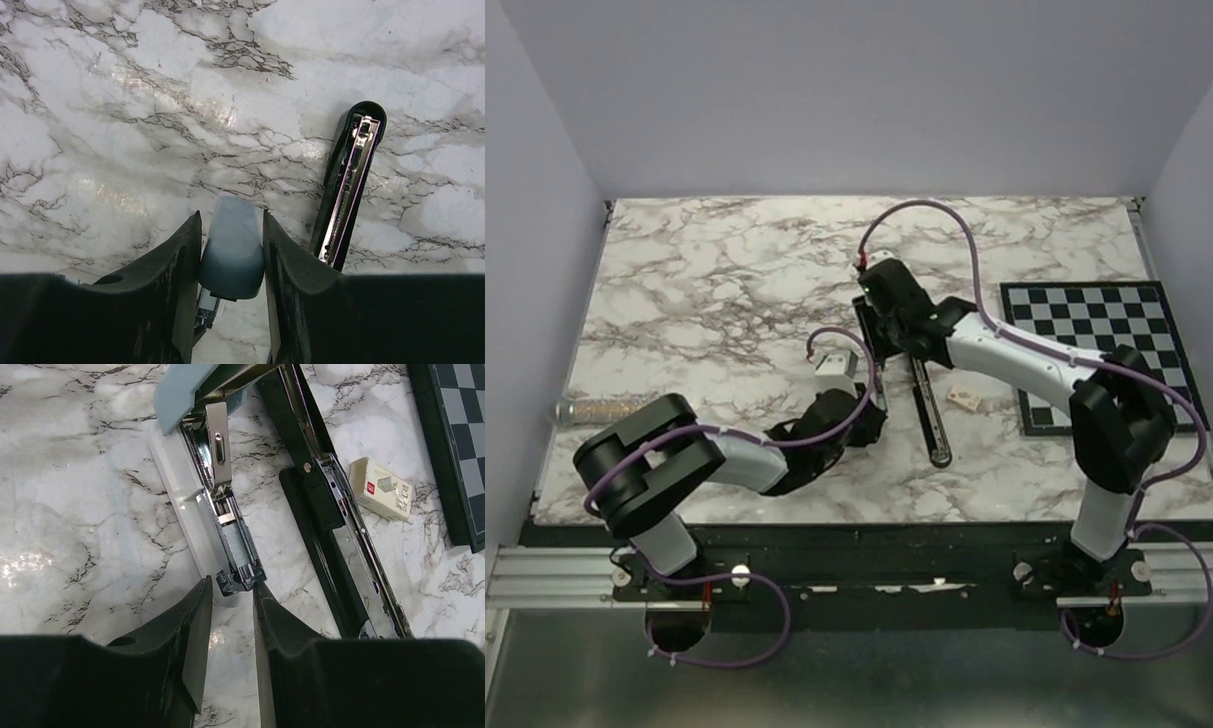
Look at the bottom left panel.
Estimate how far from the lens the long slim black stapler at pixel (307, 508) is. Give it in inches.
About 7.6 in.
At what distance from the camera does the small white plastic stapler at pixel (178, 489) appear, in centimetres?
The depth is 14.7 cm.
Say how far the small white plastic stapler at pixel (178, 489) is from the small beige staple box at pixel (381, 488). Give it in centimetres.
About 15.6 cm.
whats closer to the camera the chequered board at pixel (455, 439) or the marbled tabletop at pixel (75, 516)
The marbled tabletop is nearer the lens.
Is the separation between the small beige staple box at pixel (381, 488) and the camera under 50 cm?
yes
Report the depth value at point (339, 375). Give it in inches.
The camera is 9.4 in from point (339, 375).
